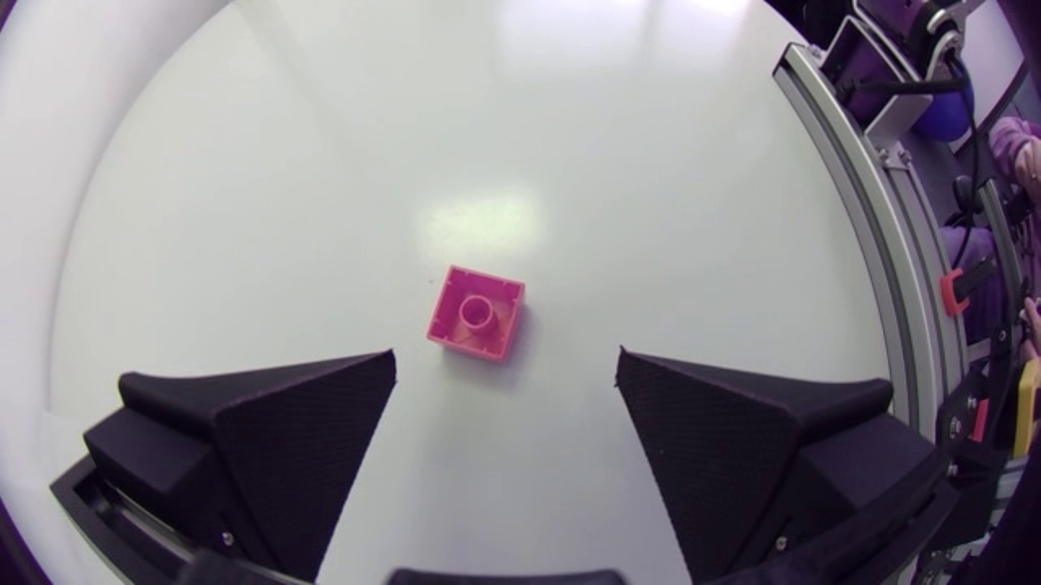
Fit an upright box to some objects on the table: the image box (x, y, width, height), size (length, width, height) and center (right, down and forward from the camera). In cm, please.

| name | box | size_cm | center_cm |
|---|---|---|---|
| pink plastic block | [428, 266, 97, 96] | [3.3, 3.2, 2.2] | [-1.8, 1.0, 15.4] |

